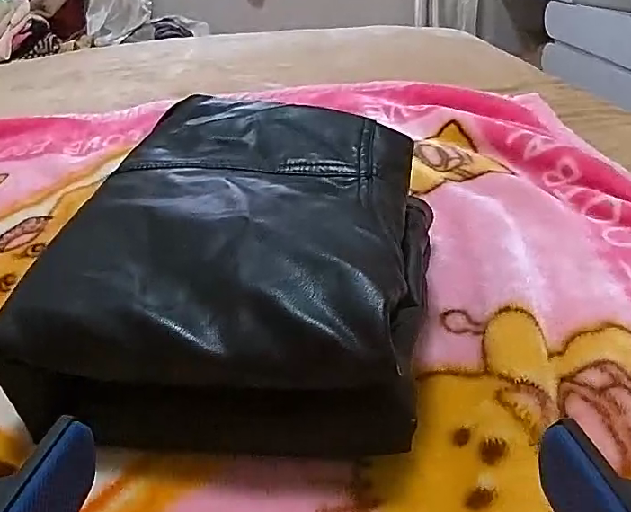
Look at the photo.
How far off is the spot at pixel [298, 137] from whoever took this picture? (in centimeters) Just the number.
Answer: 36.9
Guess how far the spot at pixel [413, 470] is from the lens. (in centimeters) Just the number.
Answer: 23.2
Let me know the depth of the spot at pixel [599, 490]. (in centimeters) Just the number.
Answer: 7.9
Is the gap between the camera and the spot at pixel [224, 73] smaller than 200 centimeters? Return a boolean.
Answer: true
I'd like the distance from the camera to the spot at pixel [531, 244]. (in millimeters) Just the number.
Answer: 394
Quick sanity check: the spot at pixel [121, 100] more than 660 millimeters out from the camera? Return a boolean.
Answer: true
